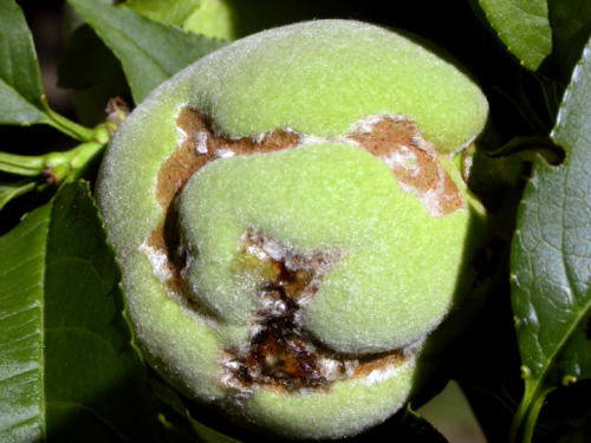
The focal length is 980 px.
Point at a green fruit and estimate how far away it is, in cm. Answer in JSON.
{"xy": [296, 222], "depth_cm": 9.8}
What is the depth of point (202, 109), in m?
0.11
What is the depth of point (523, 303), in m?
0.10
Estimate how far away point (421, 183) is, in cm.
10.4
